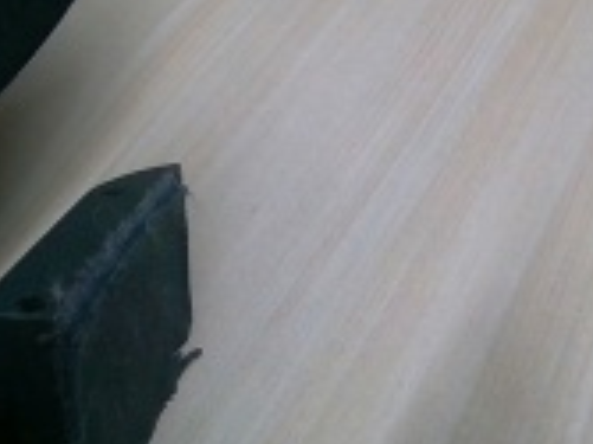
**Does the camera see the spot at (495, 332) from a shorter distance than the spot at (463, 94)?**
yes

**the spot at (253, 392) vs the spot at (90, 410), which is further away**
the spot at (253, 392)

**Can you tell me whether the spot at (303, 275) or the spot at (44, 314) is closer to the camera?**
the spot at (44, 314)

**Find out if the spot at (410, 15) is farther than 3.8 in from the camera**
yes

